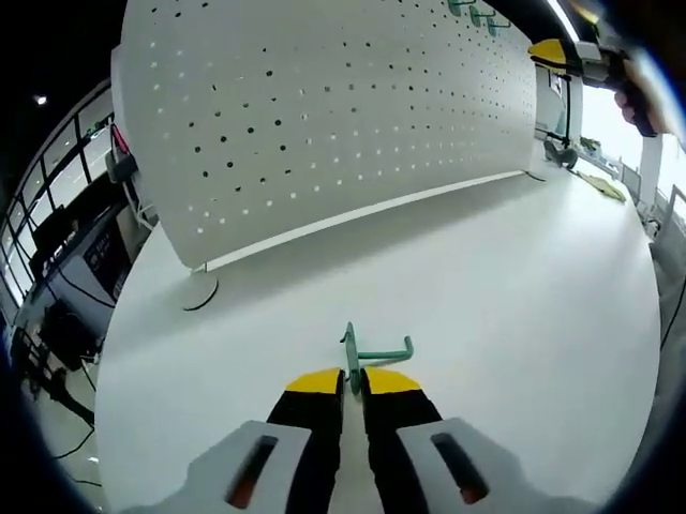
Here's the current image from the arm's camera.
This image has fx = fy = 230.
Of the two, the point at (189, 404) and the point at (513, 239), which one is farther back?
the point at (513, 239)
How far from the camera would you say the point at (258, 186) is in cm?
19.9 cm
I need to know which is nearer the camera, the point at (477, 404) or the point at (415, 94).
the point at (477, 404)
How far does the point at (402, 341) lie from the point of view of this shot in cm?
14.1 cm
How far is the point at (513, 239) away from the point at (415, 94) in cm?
20.4 cm
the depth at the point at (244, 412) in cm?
10.7 cm
